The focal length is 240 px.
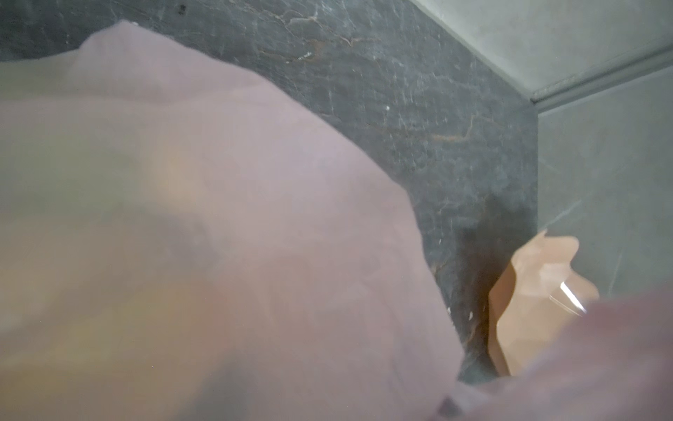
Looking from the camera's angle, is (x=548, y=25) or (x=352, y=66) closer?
(x=352, y=66)

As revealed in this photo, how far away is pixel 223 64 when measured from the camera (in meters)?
0.207

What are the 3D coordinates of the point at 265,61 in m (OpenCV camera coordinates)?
(-0.054, -0.134, 0.226)

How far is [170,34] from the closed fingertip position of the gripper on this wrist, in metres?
0.243

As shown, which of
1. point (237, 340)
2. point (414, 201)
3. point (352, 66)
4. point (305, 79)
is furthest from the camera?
point (414, 201)

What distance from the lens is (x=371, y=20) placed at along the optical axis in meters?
0.292

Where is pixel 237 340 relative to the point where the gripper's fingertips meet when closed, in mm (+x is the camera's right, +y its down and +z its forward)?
(-54, 29, 61)

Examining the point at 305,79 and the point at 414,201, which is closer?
the point at 305,79

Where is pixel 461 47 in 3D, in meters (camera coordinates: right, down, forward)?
(0.221, -0.241, 0.372)

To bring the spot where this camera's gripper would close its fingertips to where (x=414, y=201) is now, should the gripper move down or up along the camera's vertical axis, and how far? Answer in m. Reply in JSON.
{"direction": "up", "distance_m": 0.062}

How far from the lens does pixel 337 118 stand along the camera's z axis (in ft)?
0.848

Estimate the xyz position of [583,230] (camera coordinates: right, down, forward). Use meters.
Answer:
(0.472, 0.033, 0.425)

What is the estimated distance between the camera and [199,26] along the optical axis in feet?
0.666

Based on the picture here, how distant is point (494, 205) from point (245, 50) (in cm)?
40.6

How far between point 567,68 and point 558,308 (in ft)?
1.308

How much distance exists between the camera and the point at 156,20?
0.619 ft

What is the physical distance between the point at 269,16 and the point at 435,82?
0.239 metres

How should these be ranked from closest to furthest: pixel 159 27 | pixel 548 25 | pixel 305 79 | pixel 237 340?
pixel 237 340 < pixel 159 27 < pixel 305 79 < pixel 548 25

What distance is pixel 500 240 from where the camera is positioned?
37.9 centimetres

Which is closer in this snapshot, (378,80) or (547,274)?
(378,80)

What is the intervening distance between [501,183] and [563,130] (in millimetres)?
221

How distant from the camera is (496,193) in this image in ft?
1.268

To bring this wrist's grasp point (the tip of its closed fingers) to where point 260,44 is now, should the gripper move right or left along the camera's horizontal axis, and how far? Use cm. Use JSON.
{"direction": "left", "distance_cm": 5.7}

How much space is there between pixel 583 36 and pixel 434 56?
0.259 m

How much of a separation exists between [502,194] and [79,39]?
1.743 ft

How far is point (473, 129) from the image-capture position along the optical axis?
0.370 meters

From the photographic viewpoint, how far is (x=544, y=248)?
0.347m
